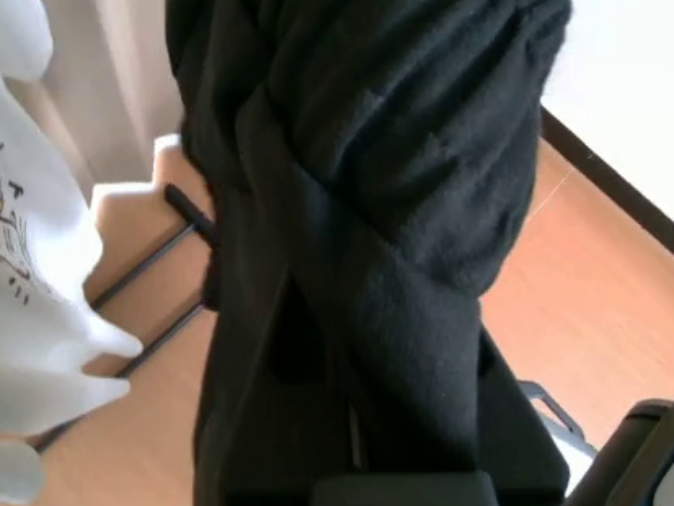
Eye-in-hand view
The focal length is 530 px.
I'd like the distance from the camera to the point at column 164, row 211. (in meters)
Answer: 1.30 meters
How far is the point at column 588, row 338 away from the point at column 93, row 452, in meters?
Answer: 1.23 meters
Answer this for the image: the point at column 93, row 452 closer to the camera than the point at column 624, row 62?
Answer: Yep
As seen in the photo, which lies farther from the camera: the point at column 588, row 338 or the point at column 149, row 268?
Answer: The point at column 588, row 338
Q: distance between the point at column 152, row 320 and the point at column 149, row 268, in meters?
Answer: 0.13 meters
The point at column 152, row 320 — depth, in meters?
Answer: 1.19 meters
Estimate the distance between the camera and the point at column 614, row 315. (in meters)
Answer: 1.48 meters
